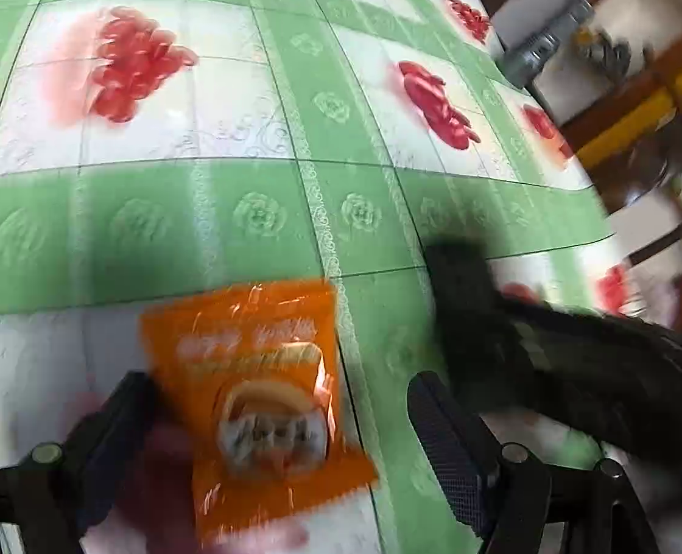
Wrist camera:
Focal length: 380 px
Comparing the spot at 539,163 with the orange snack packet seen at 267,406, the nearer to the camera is the orange snack packet seen at 267,406.
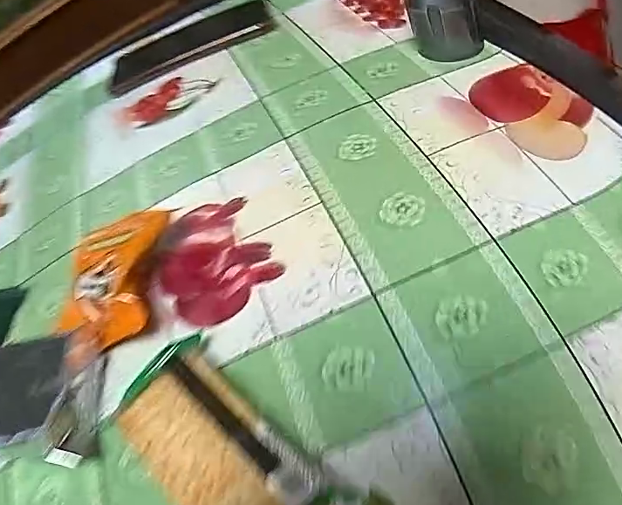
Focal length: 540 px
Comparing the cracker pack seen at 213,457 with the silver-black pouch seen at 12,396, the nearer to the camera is the cracker pack.
